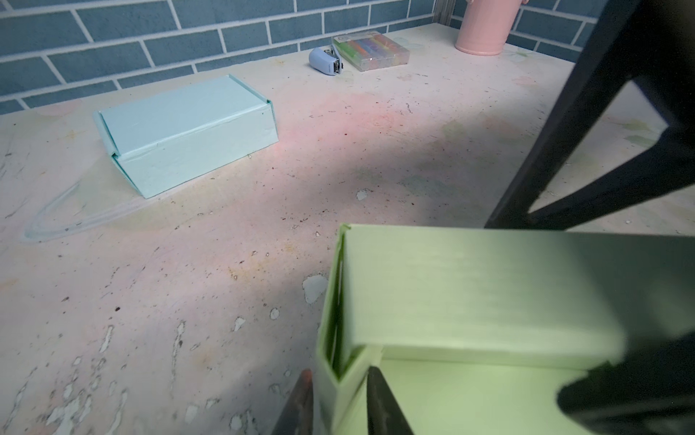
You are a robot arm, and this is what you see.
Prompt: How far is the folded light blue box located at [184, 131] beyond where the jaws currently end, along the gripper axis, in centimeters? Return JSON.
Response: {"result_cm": 18.7}

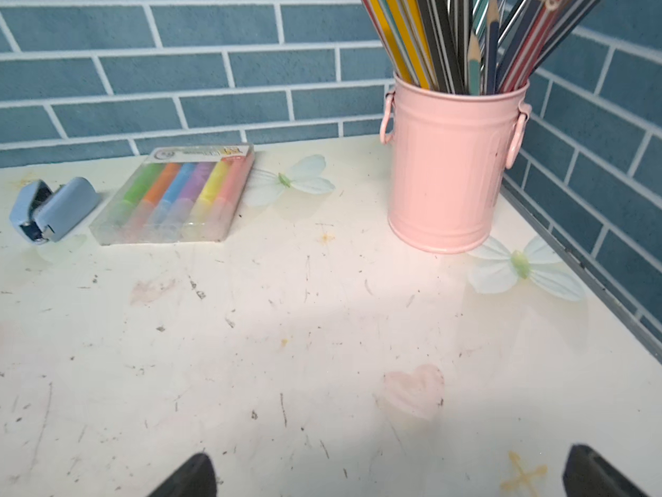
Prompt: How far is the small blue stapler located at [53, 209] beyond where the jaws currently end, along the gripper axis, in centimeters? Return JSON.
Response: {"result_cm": 21.6}

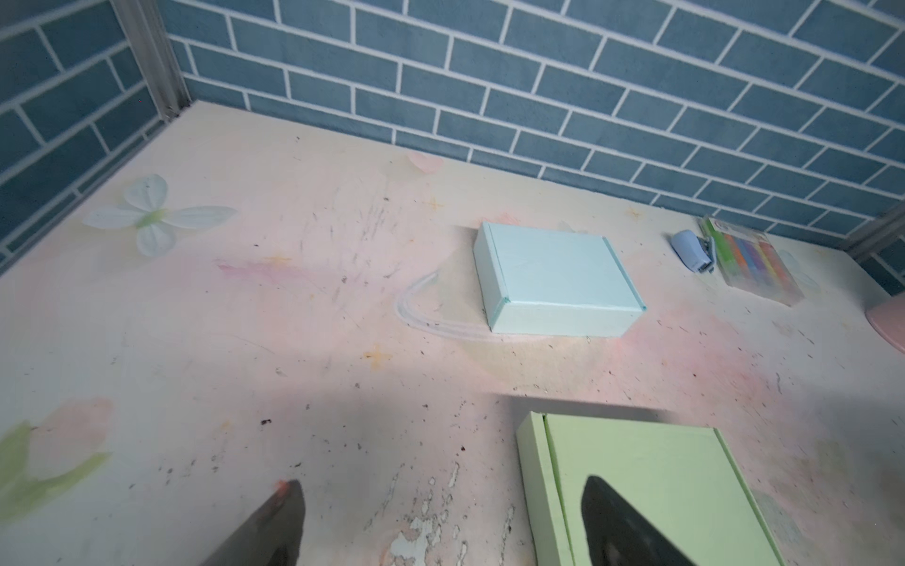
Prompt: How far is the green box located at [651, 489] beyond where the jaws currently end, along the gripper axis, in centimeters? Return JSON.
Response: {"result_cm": 7.5}

